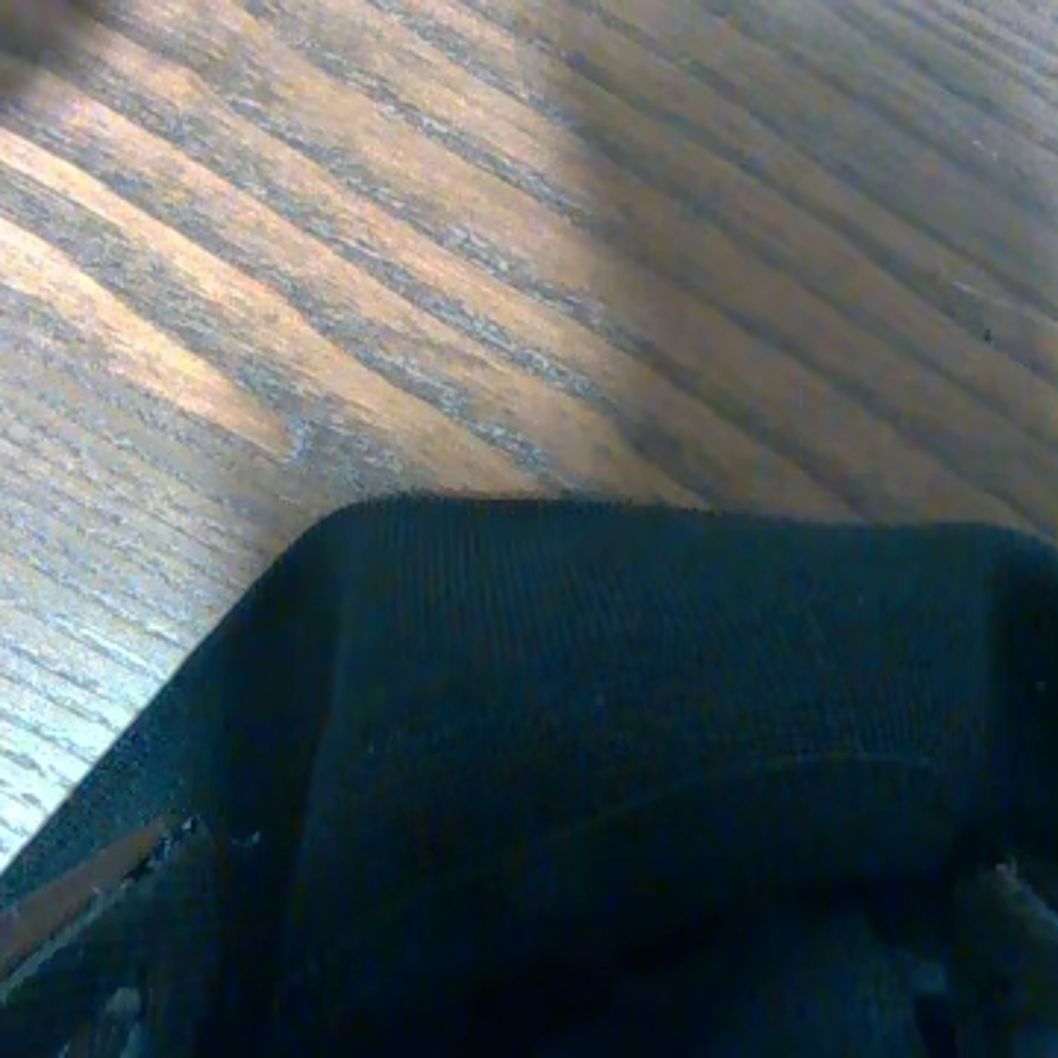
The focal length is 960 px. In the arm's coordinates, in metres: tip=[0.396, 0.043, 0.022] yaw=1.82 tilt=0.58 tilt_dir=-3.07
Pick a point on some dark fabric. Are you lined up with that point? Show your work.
Dark fabric: at (603, 759)
Going straight down, the gripper lands at: (540, 827)
Error right in the picture ≈ 0.007 m
Error up in the picture ≈ 0.008 m
Picture right, in the arm's axes = (cos(yaw), sin(yaw)) = (cos(1.82), sin(1.82)) = (-0.247, 0.969)
Picture up, in the arm's axes = (-sin(yaw), cos(yaw)) = (-0.969, -0.247)
Move = error right × picture right + error up × picture up = 0.007 × (-0.247, 0.969) + 0.008 × (-0.969, -0.247) = (-0.009, 0.005) m
Target = tip + move = (0.396, 0.043) + (-0.009, 0.005) = (0.387, 0.048) m
Distance to move = √((-0.009)² + 0.005²) = 0.010 m
Lined up (within 0.02 m)? 0.010 < 0.02, so yes
